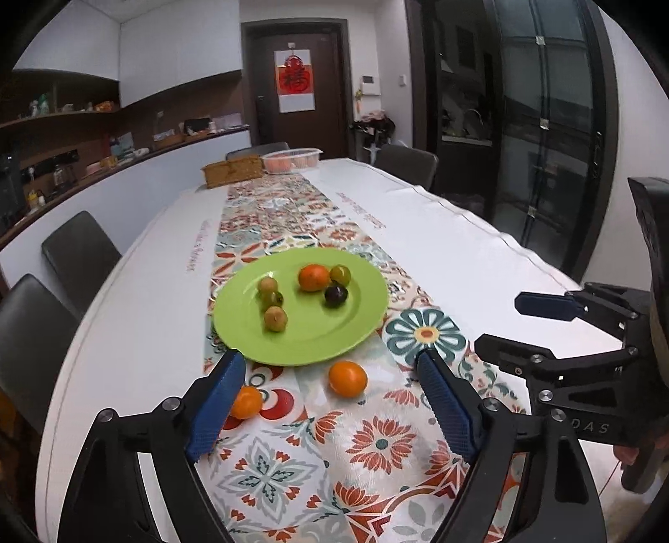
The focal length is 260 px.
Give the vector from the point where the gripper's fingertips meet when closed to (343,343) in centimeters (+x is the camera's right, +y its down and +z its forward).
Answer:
(1.2, 2.4, 11.7)

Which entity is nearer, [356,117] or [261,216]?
[261,216]

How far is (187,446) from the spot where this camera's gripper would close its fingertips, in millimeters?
87

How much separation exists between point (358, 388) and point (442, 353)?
0.340 ft

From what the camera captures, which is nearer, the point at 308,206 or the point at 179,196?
the point at 308,206

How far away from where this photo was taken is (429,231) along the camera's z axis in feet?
1.58

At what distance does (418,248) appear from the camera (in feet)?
1.41

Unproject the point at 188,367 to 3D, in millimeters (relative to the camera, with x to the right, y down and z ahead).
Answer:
(-163, 95, 250)

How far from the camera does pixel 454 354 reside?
0.802 feet

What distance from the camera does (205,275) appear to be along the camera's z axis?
402mm

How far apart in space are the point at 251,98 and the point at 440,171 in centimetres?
176.9

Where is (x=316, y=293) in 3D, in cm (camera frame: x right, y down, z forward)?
(-2.0, 1.2, 33.4)

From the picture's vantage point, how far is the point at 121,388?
0.710 feet

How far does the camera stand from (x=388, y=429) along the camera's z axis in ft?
0.62

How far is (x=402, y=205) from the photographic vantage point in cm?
60.6

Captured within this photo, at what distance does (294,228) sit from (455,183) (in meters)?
2.13

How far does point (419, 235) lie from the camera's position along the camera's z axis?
1.530ft

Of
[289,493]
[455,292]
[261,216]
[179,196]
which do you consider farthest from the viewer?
[179,196]

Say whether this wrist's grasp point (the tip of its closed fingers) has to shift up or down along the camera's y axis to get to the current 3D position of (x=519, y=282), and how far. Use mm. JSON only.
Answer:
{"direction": "up", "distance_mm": 36}

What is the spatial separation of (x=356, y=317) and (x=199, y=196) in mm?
892

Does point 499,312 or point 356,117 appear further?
point 356,117

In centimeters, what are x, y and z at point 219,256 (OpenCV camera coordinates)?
(-21.2, -5.2, 45.2)

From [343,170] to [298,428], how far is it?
97.8cm

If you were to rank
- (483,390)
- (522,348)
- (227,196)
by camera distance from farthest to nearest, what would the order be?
(227,196) → (483,390) → (522,348)

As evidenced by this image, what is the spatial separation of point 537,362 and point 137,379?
0.37 m

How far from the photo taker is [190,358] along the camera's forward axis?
260 millimetres

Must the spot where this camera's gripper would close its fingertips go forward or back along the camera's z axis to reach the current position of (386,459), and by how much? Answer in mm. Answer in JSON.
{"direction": "forward", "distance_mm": 37}
